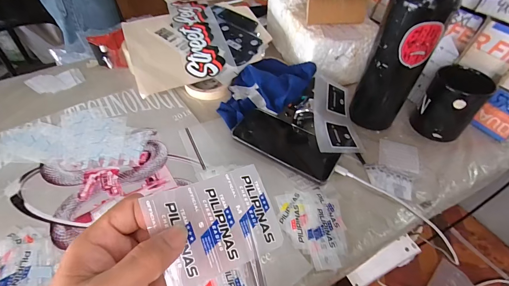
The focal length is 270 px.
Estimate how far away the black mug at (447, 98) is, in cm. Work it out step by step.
Edges: (474, 69), (428, 138)
Real size ≈ 13.5 cm
Apparent size = √((474 - 428)² + (138 - 69)²) = 83 px
Distance = focal length · real size / apparent size = 270 · 13.5 / 83 = 43.9 cm
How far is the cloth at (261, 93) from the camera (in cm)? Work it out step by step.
Edges: (220, 104), (316, 71)
Real size ≈ 18.7 cm
Apparent size = √((316 - 220)² + (104 - 71)²) = 102 px
Distance = focal length · real size / apparent size = 270 · 18.7 / 102 = 49.5 cm
